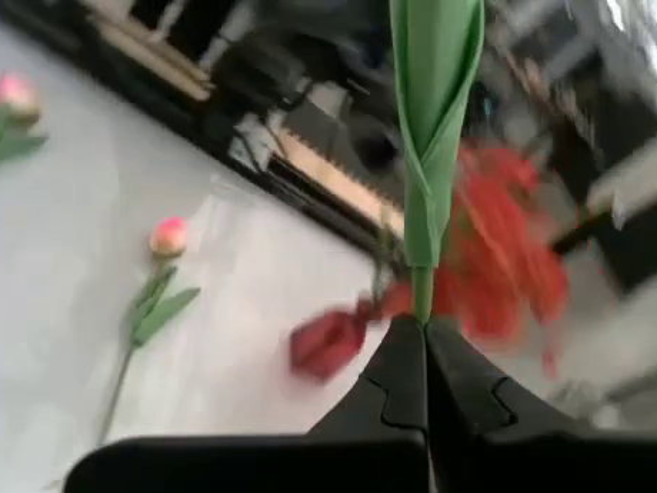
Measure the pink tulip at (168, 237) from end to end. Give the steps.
Physical size: about 3.9 cm
Edge pixels: (168, 219), (168, 256)
Apparent size = 256 - 219 = 37 px
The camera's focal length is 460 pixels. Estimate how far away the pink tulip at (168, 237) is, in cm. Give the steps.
Depth = focal length * physical size / apparent size = 460 * 3.9 / 37 = 48.5 cm
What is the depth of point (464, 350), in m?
0.084
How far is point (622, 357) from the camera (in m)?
3.886
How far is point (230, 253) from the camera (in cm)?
54.0
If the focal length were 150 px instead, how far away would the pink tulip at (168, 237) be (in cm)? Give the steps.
Depth = focal length * physical size / apparent size = 150 * 3.9 / 37 = 15.8 cm
